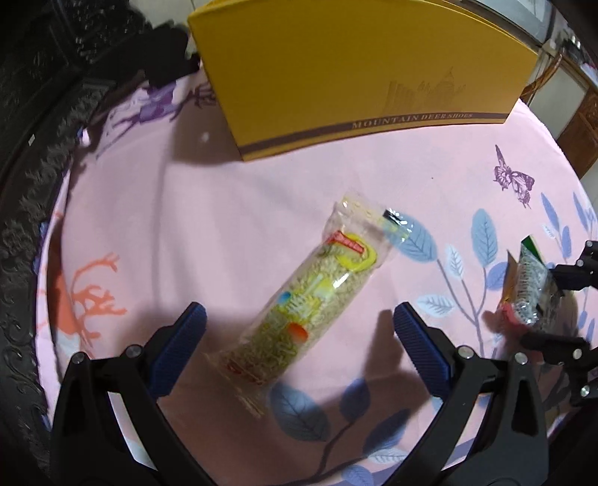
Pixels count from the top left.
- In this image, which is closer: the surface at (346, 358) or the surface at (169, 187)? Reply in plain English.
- Between the surface at (346, 358) and the surface at (169, 187), the one closer to the camera is the surface at (346, 358).
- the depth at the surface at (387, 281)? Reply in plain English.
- The camera is separated from the surface at (387, 281) by 12.7 cm.
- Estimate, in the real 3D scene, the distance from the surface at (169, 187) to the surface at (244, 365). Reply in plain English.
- Measured point to point, the surface at (169, 187) and the surface at (244, 365) are 15.3 cm apart.
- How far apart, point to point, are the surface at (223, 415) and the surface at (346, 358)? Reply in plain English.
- The real-world distance between the surface at (223, 415) and the surface at (346, 358) is approximately 8.1 cm.
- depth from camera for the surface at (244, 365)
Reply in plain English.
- In camera coordinates, the surface at (244, 365) has a depth of 9.5 cm.
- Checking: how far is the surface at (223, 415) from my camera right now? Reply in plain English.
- The camera sees the surface at (223, 415) at a depth of 10.0 cm.
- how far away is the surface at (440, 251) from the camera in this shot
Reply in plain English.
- Looking through the camera, the surface at (440, 251) is about 13.0 cm away.
